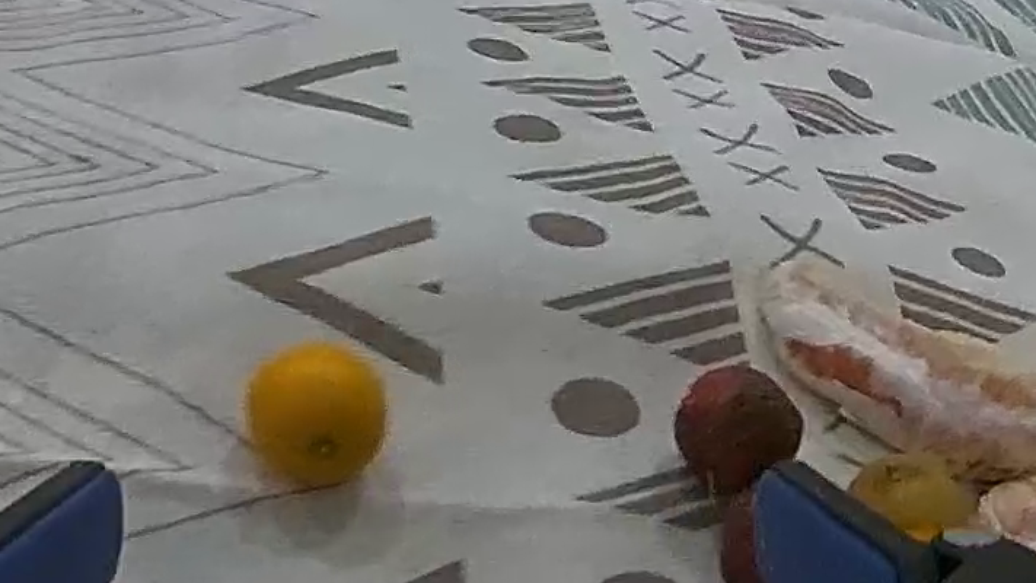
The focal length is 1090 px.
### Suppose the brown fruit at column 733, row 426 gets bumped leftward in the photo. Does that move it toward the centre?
yes

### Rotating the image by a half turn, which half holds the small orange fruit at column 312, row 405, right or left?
right

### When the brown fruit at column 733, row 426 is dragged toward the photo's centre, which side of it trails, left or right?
right

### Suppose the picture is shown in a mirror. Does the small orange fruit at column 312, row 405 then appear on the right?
yes

